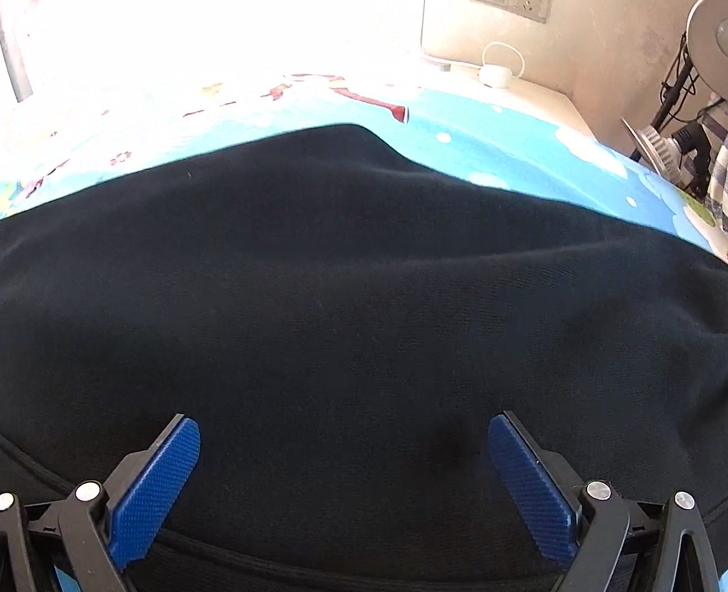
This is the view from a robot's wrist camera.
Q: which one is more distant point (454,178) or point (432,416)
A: point (454,178)
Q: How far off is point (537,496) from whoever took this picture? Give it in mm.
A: 70 millimeters
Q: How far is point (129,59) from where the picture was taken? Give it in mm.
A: 677 millimeters
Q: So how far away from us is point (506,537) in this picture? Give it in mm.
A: 96 millimeters
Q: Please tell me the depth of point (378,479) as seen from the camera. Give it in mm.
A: 110 millimeters
